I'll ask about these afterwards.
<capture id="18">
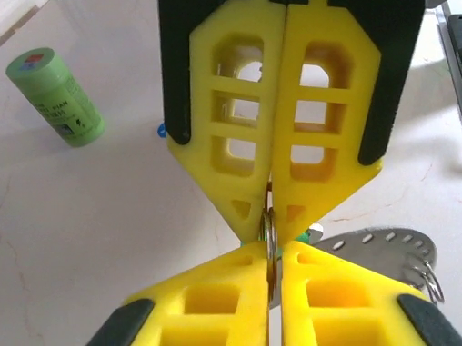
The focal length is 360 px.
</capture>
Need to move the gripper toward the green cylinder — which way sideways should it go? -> left
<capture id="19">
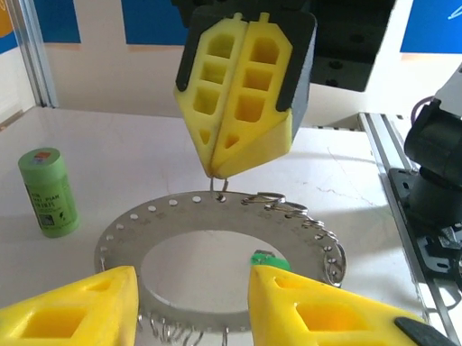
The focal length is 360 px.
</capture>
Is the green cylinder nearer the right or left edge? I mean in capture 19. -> left
